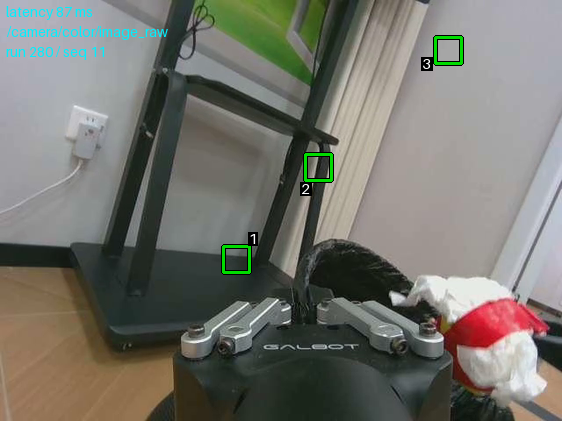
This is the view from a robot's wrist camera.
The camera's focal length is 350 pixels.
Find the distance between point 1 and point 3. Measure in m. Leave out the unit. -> 1.170
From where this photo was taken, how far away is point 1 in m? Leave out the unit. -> 1.249
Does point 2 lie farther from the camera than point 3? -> No
